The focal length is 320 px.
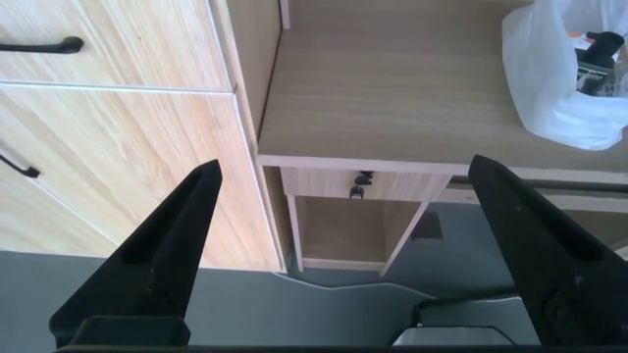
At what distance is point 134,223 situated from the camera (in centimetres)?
77.4

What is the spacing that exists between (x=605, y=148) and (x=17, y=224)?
1.304m

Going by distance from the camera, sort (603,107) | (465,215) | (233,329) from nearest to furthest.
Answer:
(603,107), (233,329), (465,215)

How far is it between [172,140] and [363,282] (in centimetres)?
83.7

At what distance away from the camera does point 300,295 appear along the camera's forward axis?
1096 mm

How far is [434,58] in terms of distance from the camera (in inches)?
24.81

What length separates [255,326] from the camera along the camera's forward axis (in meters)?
1.045

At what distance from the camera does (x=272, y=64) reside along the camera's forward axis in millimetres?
599

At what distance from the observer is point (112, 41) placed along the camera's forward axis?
355 millimetres

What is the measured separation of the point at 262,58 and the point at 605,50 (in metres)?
0.498

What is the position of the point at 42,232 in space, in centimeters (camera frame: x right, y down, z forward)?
(-76.6, 13.8, 92.5)

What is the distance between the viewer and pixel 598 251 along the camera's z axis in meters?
0.082

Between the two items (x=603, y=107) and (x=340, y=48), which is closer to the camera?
(x=603, y=107)

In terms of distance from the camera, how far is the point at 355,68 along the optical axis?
61.0cm

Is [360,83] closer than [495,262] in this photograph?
Yes

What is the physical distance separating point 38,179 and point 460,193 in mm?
802

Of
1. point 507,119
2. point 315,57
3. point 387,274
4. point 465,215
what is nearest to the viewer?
point 507,119

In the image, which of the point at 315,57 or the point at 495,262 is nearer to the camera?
the point at 315,57

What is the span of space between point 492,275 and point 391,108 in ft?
2.886

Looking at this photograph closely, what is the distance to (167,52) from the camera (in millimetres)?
363

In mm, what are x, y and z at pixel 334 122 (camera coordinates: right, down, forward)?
(35, -101, 535)

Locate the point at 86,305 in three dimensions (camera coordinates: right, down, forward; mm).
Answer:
(-50, 27, 72)

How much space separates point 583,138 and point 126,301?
1.903 ft
